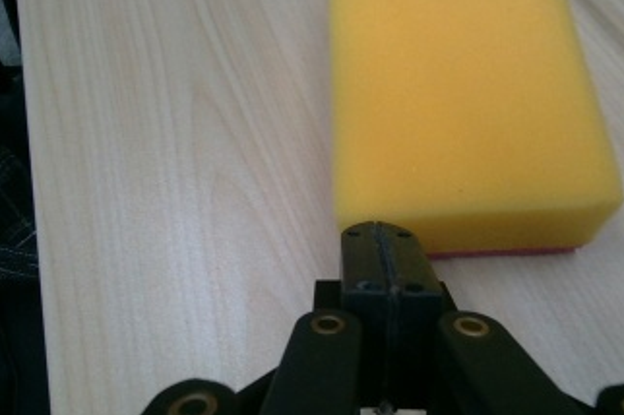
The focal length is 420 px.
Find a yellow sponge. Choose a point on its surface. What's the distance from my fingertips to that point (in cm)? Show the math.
Where the fingertips would meet: pixel (365, 249), depth ≈ 11.2 cm
Yellow sponge: pixel (473, 161), depth ≈ 10.7 cm
Ahead = object depth - fingertip depth = 10.7 - 11.2 = -0.5 cm
Right of the fingertips ≈ 2.7 cm
Down from the fingertips ≈ -2.3 cm
Straight-line distance = sqrt(ahead^2 + right^2 + down^2) = sqrt((-0.5)^2 + 2.7^2 + (-2.3)^2) = 3.6 cm
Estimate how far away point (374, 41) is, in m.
0.13
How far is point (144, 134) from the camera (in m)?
0.16
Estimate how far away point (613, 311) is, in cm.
11.6
